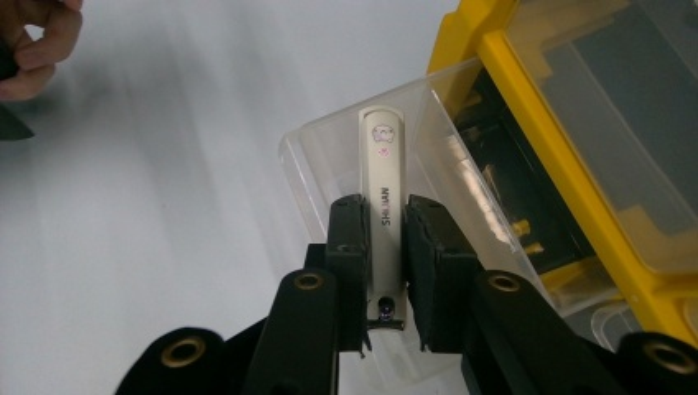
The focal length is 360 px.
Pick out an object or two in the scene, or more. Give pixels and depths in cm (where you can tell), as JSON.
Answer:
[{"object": "slim white nail clipper", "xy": [384, 176], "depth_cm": 9.0}, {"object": "pulled-out clear drawer", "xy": [330, 155]}]

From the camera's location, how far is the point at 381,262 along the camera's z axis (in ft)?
0.29

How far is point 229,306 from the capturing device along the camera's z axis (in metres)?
0.24

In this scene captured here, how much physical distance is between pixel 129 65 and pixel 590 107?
33.1 centimetres

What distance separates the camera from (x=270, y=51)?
300 millimetres

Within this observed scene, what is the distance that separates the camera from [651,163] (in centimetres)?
11.5

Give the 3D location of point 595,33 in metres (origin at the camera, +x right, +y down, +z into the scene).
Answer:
(0.083, -0.055, 0.120)

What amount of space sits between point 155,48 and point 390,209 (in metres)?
0.31

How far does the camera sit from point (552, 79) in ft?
0.46

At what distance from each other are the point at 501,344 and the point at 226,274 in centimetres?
22.4

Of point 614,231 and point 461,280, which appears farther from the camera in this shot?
point 614,231

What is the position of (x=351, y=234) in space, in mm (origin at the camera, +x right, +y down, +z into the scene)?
(1, 8, 78)

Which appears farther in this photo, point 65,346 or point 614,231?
point 65,346

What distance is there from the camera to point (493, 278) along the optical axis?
68mm

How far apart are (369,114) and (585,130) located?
9.1 cm

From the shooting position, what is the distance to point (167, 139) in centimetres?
27.9

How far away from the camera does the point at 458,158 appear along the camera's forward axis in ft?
0.57

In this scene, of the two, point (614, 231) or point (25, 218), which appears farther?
point (25, 218)
